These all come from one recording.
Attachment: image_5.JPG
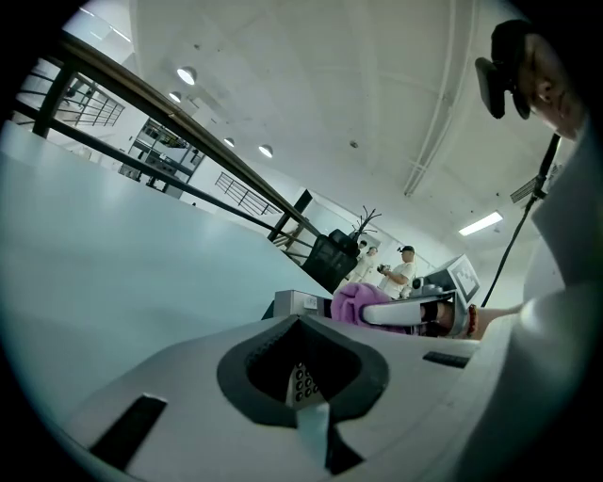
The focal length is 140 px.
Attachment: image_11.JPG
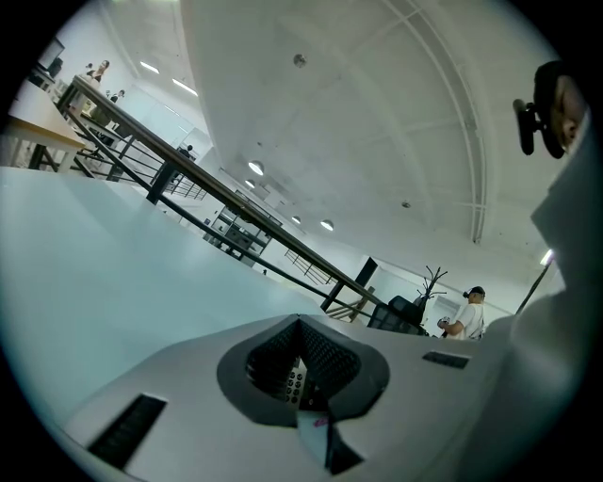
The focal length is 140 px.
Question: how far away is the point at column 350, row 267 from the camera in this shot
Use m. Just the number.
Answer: 4.93

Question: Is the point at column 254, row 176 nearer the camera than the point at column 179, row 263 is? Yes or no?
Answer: No.

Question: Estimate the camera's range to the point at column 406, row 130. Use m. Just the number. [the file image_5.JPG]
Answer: 1.87

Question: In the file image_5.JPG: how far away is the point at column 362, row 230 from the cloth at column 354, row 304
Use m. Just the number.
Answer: 1.87

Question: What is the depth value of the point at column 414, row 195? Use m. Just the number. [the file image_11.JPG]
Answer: 2.69

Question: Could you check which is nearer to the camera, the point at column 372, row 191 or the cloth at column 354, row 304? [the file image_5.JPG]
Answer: cloth at column 354, row 304

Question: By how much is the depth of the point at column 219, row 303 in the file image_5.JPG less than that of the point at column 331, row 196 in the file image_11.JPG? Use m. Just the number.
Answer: 4.54

